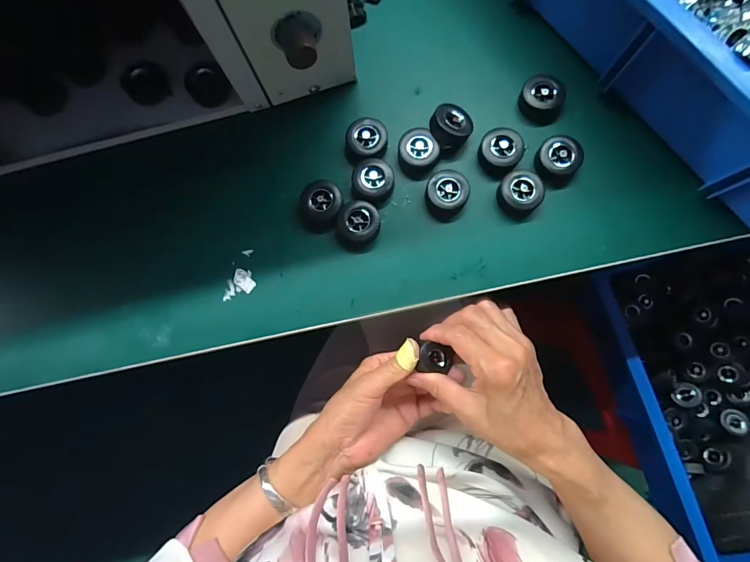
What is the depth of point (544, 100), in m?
0.335
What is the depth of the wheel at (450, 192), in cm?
33.5
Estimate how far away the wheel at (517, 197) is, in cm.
33.0
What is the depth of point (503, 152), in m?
0.329
